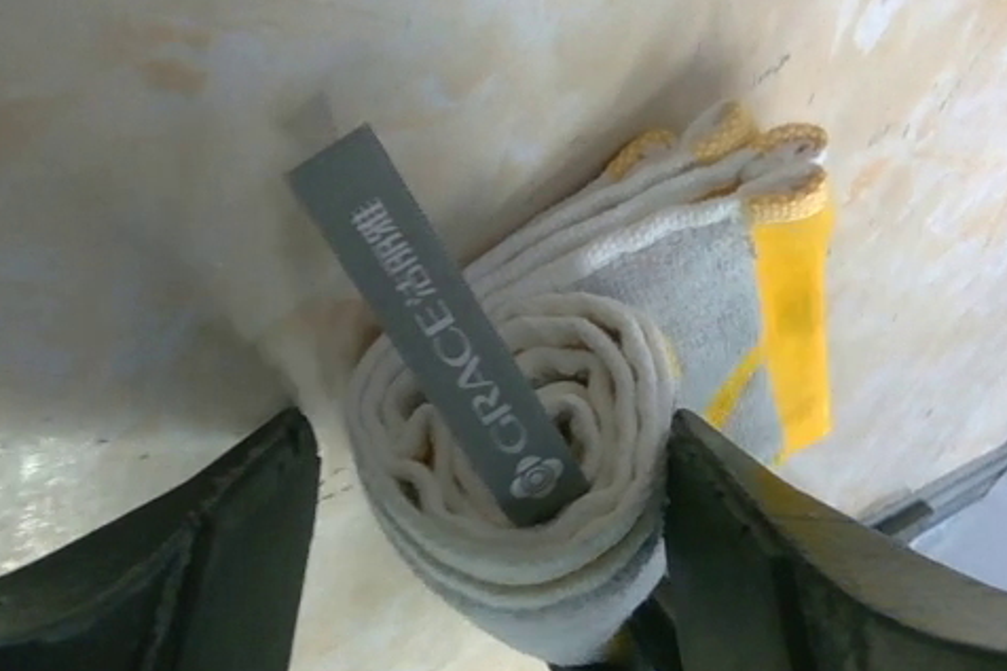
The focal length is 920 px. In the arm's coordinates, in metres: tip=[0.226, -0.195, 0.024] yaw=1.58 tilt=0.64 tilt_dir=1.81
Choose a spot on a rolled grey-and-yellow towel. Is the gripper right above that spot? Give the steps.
Rolled grey-and-yellow towel: at (631, 259)
Spot straight below the gripper: (419, 364)
Gap right in the image ≈ 0.032 m
Gap up in the image ≈ 0.020 m
Image right, in the arm's axes = (cos(yaw), sin(yaw)) = (cos(1.58), sin(1.58)) = (-0.009, 1.000)
Image up, in the arm's axes = (-sin(yaw), cos(yaw)) = (-1.000, -0.009)
Move = gap right · image right + gap up · image up = 0.032 · (-0.009, 1.000) + 0.020 · (-1.000, -0.009) = (-0.020, 0.032) m
Target = tip + move = (0.226, -0.195) + (-0.020, 0.032) = (0.206, -0.163) m
Length of the move = √((-0.020)² + 0.032²) = 0.038 m
Lined up (within 0.02 m)? 0.038 ≥ 0.02, so no
